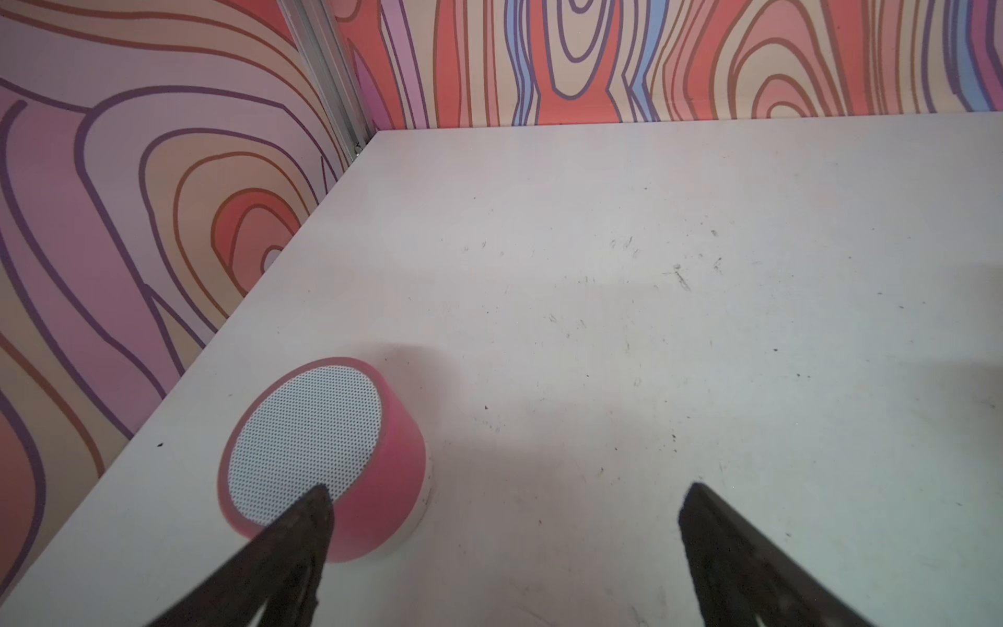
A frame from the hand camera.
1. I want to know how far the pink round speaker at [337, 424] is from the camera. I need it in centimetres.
Roughly 12.7 centimetres
